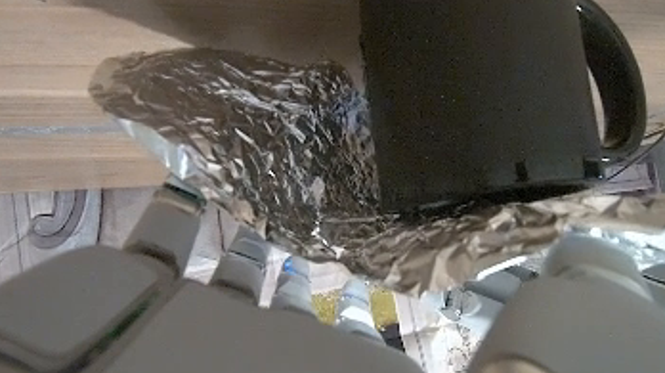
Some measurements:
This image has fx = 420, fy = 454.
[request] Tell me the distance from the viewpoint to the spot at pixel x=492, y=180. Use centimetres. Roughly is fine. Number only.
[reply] 13
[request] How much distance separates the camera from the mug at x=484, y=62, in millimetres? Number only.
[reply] 136
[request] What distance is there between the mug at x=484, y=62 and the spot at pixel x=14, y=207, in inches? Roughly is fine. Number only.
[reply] 26
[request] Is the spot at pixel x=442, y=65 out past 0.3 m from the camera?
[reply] No
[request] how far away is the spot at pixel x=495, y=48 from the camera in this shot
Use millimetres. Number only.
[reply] 136
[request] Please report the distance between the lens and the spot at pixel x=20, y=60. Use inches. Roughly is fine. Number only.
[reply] 10
